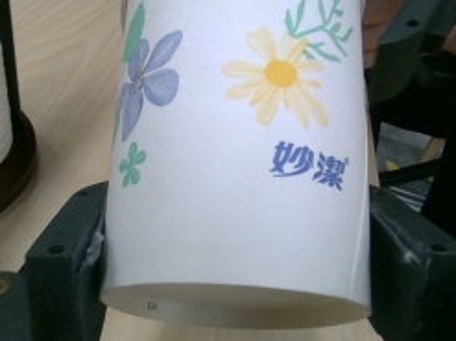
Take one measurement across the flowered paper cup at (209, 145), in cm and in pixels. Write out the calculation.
Actual size ≈ 4.8 cm
Endpoints: (113, 145), (368, 145)
Size in the image = 368 - 113 = 255 px
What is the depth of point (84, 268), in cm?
6.8
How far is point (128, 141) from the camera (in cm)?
7.3
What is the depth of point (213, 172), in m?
0.062
